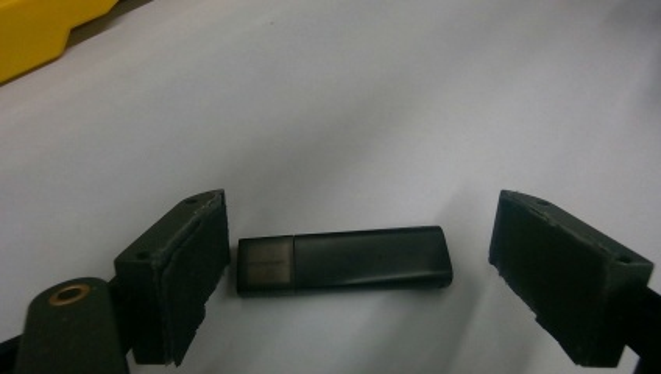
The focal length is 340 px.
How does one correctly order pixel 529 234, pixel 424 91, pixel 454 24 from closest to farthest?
pixel 529 234 → pixel 424 91 → pixel 454 24

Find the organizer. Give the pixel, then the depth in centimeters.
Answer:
[47,30], 12.3 centimeters

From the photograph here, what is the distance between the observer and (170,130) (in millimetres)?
123

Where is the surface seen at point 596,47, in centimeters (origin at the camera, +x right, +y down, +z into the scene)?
(13.6, -7.1, 17.0)

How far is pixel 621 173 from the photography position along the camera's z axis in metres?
0.131

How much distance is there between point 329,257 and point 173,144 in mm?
70

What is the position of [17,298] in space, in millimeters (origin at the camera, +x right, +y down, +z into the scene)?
(-85, 31, 91)

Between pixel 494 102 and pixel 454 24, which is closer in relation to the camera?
pixel 494 102

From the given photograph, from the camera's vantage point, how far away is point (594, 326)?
0.204 ft

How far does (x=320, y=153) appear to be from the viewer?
124mm

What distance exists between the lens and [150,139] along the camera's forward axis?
12.0 centimetres

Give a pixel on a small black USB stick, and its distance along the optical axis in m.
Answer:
(343, 259), 0.097 m

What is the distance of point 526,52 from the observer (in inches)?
6.45

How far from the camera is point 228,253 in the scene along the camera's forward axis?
99 mm

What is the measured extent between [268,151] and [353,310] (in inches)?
2.43

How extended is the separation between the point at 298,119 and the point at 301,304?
0.069 meters

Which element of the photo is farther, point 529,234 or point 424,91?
point 424,91

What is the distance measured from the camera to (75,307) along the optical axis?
5.2 centimetres

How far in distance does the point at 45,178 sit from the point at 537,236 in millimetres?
144
